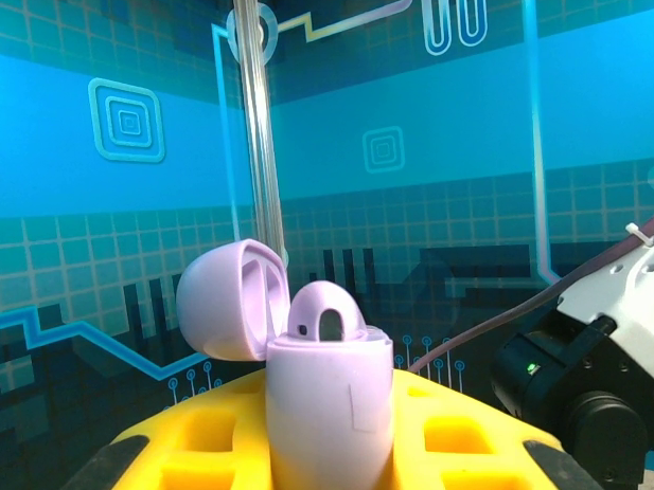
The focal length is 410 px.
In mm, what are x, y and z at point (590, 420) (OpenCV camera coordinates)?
(121, 80, 186)

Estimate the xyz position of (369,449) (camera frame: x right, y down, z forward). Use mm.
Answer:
(7, 32, 64)

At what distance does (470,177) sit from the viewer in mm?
661

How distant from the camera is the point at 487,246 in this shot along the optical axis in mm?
661

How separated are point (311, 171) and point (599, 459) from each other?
0.682 metres

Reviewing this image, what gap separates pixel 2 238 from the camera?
0.470m

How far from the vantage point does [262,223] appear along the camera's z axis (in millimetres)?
842

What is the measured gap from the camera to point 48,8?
1.715 feet

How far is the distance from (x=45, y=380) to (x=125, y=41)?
1.594 feet

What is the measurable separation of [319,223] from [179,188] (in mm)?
267

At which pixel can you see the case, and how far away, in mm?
[329,403], 65 mm

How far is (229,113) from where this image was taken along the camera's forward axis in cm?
79.3

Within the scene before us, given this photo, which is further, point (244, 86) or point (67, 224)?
point (244, 86)

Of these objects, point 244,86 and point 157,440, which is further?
point 244,86

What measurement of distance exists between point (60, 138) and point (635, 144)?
762 mm

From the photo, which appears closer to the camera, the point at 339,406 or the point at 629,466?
the point at 339,406

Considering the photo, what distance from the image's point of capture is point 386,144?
2.371ft

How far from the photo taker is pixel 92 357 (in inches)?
21.69
